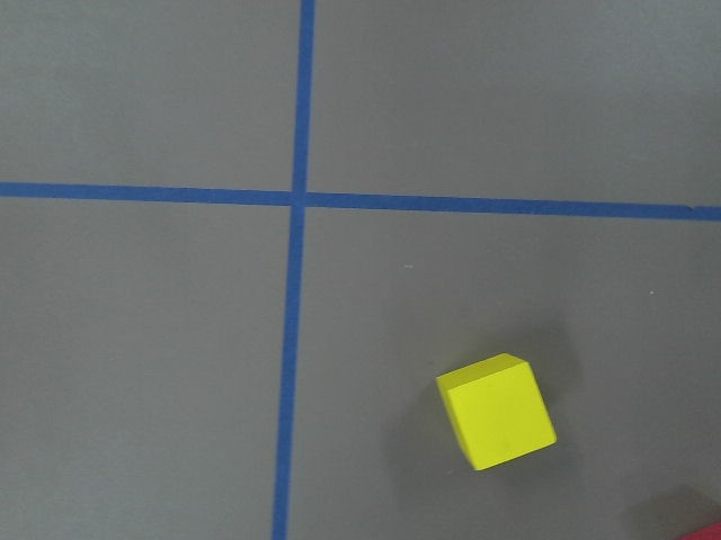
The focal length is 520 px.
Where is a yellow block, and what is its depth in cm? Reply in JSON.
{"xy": [497, 411], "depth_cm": 29.7}
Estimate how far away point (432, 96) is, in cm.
35.9
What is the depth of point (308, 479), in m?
0.347
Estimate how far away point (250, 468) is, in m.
0.347
